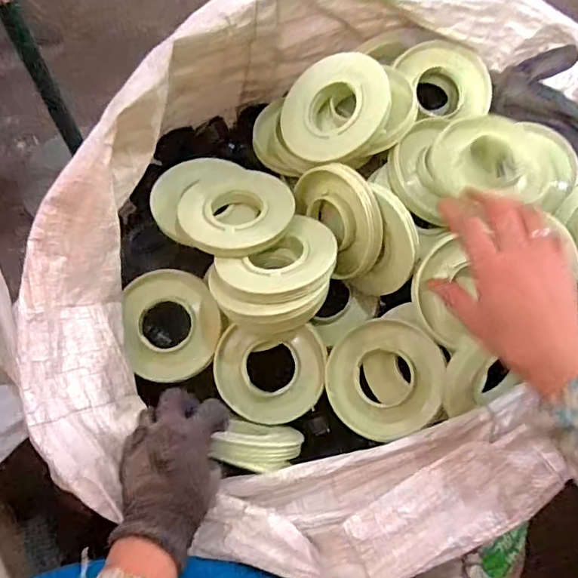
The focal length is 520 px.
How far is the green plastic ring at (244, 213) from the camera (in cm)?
59.4
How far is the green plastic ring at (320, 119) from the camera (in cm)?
59.2
